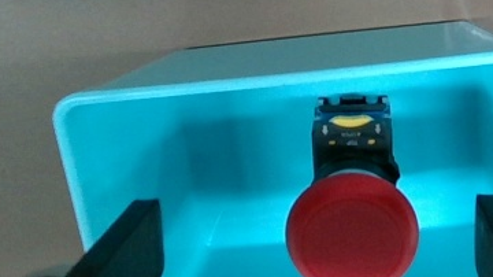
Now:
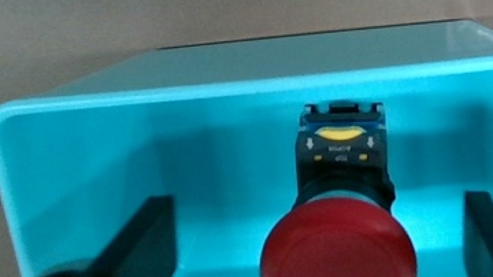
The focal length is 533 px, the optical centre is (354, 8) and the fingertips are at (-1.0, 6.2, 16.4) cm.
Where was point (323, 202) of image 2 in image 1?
[338, 179]
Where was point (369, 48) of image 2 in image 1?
[376, 46]
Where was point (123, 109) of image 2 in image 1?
[160, 100]
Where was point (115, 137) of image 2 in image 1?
[153, 126]
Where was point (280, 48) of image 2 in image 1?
[295, 47]
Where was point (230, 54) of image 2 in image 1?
[252, 52]
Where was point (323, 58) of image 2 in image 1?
[337, 55]
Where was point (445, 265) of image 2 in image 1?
[444, 240]
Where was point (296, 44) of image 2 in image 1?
[310, 43]
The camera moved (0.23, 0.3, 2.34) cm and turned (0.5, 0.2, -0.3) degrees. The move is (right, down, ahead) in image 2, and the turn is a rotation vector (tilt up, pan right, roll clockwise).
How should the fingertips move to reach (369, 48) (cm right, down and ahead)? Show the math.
Match in image 1: (376, 46)
Lens distortion: small
Without the rotation = (376, 46) rotated by (-0.5, -0.2, 0.3) degrees = (374, 51)
Disparity in x = 374 - 369 = 5 px, too small to triangulate
Depth by eye: about 15.5 cm
Right of the camera = (x - centre x) * depth / focal length = (369 - 354) * 15.5 / 533 = 0.4 cm
Down from the camera = (y - centre y) * depth / focal length = (48 - 8) * 15.5 / 533 = 1.2 cm
Offset = (right, down, depth) - fingertips = (0.4, 1.2, 15.5) - (-1.0, 6.2, 16.4) = (1.4, -5.0, -0.9) cm
Is that point where the fingertips would close? no
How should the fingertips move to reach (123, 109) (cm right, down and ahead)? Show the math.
Match in image 1: (160, 100)
Lens distortion: small
Without the rotation = (160, 100) rotated by (-0.5, -0.2, 0.3) degrees = (157, 104)
Disparity in x = 157 - 123 = 34 px
Pixels from centre = 157 - 354 = -197 px
Depth = (focal length * move right - pixels from centre * move ahead) / disparity = (533 * 0.23 - (-197) * 2.34) / 34 = (122.59 - (-460.98)) / 34 = 583.57 / 34 = 17.2 cm
Right of the camera = (x - centre x) * depth / focal length = (123 - 354) * 17.2 / 533 = -7.5 cm
Down from the camera = (y - centre y) * depth / focal length = (109 - 8) * 17.2 / 533 = 3.3 cm
Offset = (right, down, depth) - fingertips = (-7.5, 3.3, 17.2) - (-1.0, 6.2, 16.4) = (-6.5, -2.9, 0.8) cm
Is that point where the fingertips would close? no
